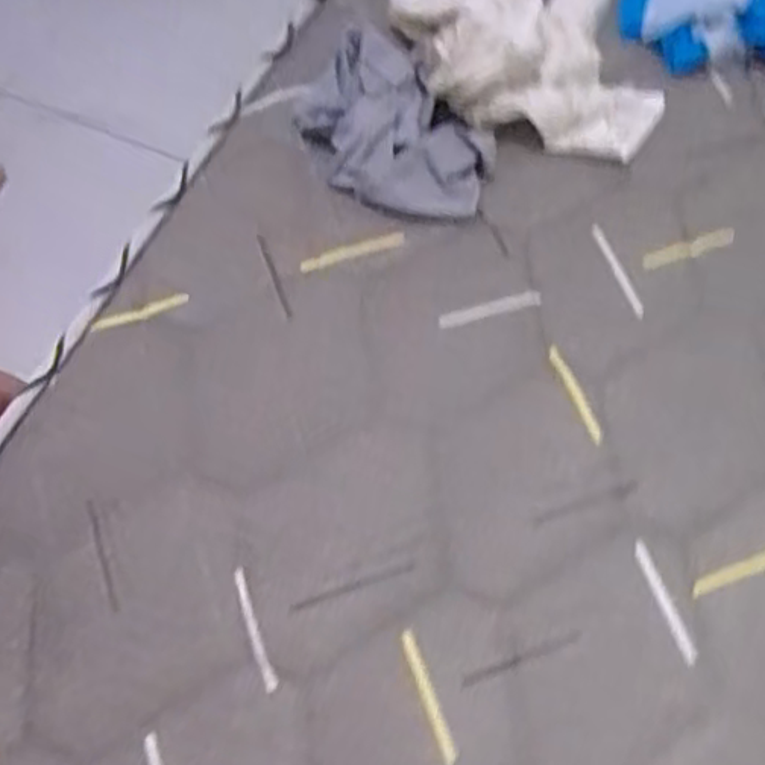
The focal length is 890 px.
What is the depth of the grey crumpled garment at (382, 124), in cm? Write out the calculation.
Endpoints: (327, 66), (476, 216)
Real size ≈ 22.2 cm
Size in pixels = sqrt((476 - 327)^2 + (216 - 66)^2) = 211 px
Distance = focal length * real size / size in pixels = 890 * 22.2 / 211 = 93.6 cm
